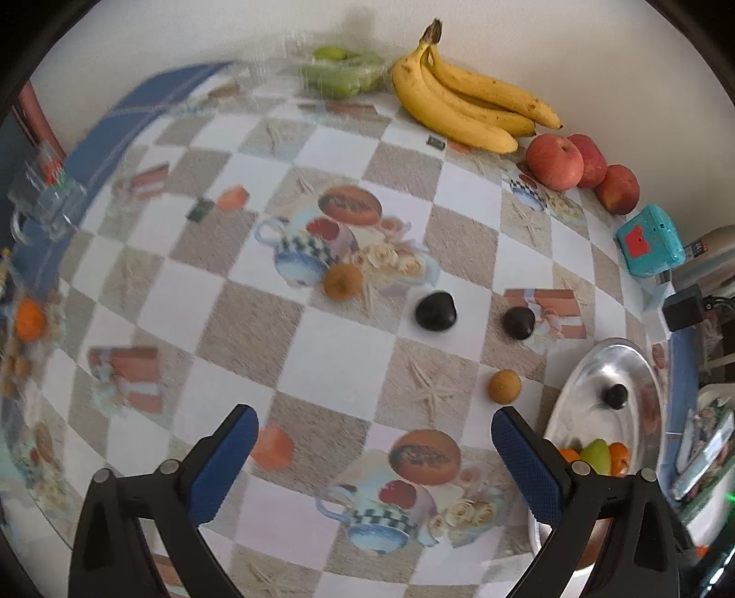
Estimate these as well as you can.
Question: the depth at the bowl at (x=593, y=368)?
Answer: I'd estimate 20 centimeters.

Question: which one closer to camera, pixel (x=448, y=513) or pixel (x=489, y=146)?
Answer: The closer one is pixel (x=448, y=513).

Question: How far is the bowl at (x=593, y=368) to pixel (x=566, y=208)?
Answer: Looks like 19 centimeters.

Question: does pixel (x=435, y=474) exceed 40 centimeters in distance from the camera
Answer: No

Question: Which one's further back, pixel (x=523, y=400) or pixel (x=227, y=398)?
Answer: My answer is pixel (x=523, y=400).

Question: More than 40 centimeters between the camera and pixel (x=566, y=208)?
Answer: No

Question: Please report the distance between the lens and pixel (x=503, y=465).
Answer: It's about 18 centimeters away.

